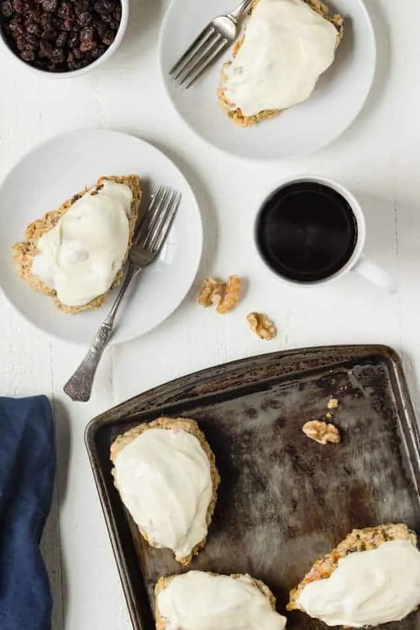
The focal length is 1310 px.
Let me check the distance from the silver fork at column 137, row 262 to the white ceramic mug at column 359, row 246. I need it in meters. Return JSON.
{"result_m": 0.179}

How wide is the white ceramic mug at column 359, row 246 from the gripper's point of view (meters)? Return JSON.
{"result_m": 0.074}

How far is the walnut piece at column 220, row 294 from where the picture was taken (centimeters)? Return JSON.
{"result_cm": 105.8}

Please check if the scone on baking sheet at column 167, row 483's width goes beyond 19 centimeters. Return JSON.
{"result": false}

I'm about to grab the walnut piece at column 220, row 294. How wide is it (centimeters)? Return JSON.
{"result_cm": 2.7}

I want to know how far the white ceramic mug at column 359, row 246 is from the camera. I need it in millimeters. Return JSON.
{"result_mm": 981}

